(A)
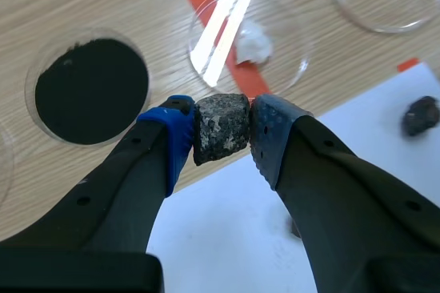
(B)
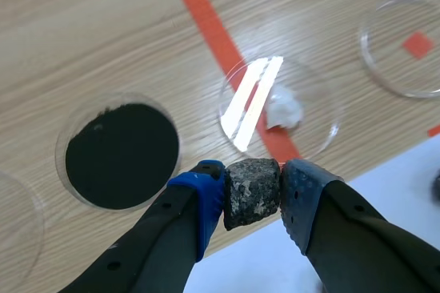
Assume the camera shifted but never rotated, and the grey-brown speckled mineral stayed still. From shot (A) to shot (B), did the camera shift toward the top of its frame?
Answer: yes
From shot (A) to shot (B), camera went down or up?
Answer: up
